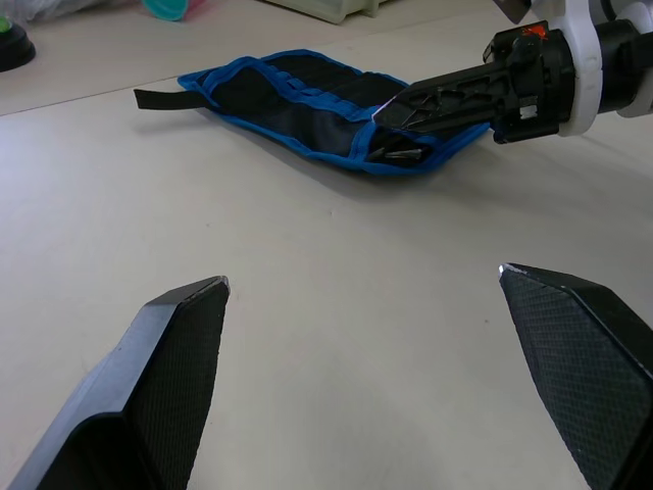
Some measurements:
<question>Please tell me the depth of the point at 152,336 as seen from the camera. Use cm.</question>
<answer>6.8 cm.</answer>
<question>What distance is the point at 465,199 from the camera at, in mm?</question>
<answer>Depth: 256 mm.</answer>
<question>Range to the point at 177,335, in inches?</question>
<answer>That's 2.8 in.</answer>
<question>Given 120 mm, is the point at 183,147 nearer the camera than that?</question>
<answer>nope</answer>
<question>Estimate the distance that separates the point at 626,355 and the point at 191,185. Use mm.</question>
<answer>approx 223 mm</answer>
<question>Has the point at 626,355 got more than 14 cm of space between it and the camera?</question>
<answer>nope</answer>
